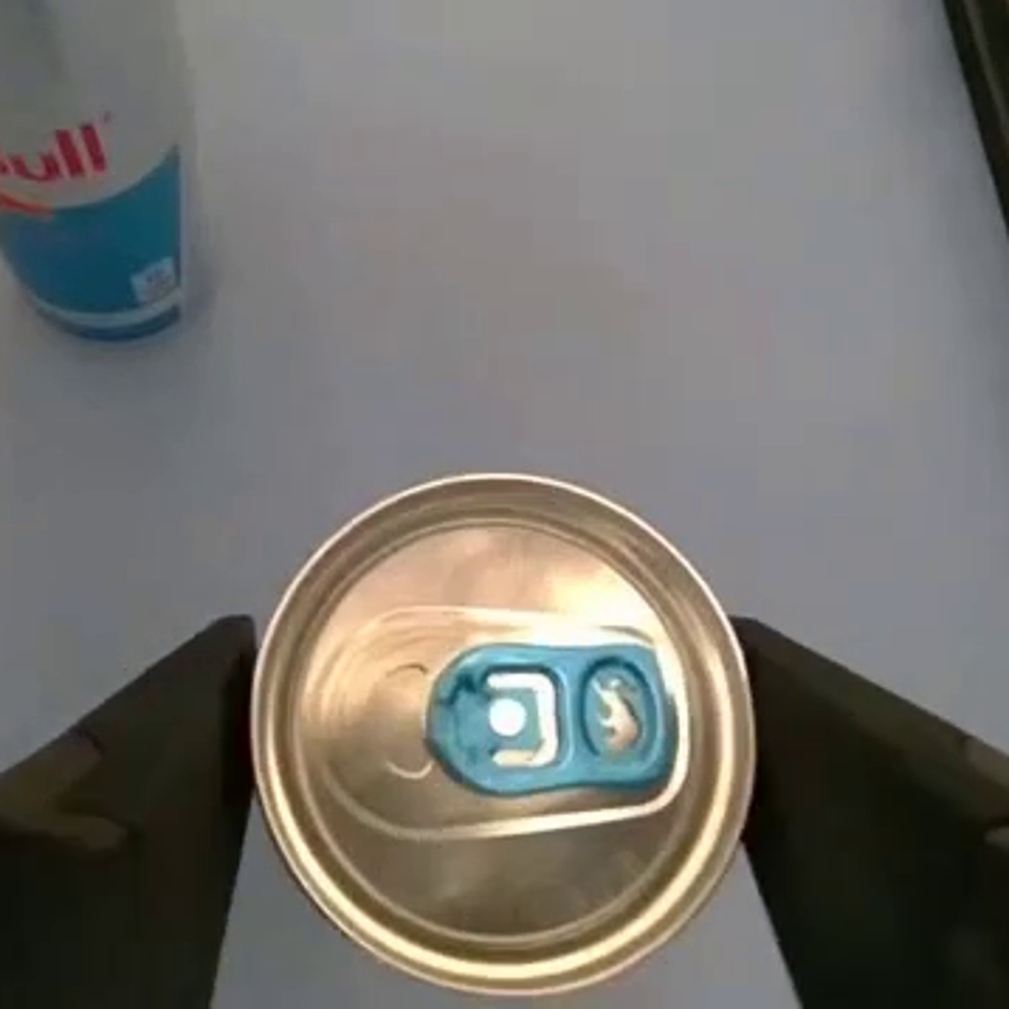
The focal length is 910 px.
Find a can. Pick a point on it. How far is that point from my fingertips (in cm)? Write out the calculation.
Where the fingertips would meet: pixel (501, 657), depth: about 10.9 cm
Can: pixel (505, 714), depth: about 8.9 cm
Ahead = object depth - fingertip depth = 8.9 - 10.9 = -2.0 cm
Right of the fingertips: about -0.2 cm
Down from the fingertips: about 0.2 cm
Straight-line distance = sqrt(ahead^2 + right^2 + down^2) = sqrt((-2.0)^2 + (-0.2)^2 + 0.2^2) = 2.0 cm
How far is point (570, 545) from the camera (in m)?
0.096
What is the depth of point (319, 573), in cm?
9.3
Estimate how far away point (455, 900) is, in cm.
8.4
